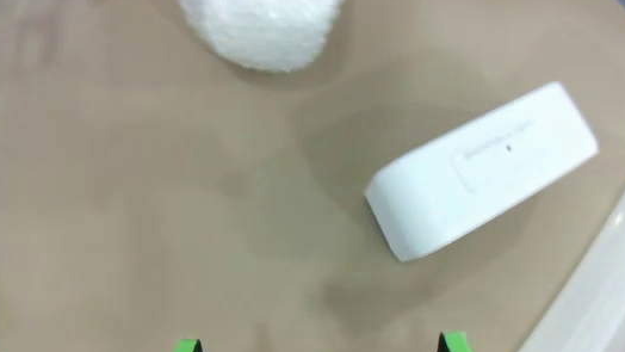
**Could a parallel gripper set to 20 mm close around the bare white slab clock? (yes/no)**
no

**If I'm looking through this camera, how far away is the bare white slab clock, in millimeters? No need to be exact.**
207 mm

